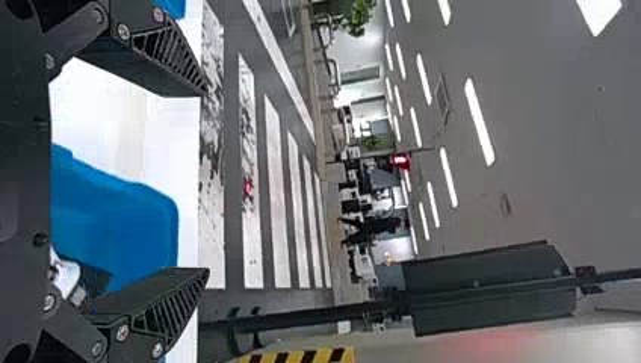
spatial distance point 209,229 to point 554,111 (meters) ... 2.9
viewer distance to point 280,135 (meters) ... 4.4
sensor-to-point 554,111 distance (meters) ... 2.8
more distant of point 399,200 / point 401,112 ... point 399,200
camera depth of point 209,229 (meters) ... 2.2
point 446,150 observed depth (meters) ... 6.5
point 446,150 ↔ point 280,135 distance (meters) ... 3.7
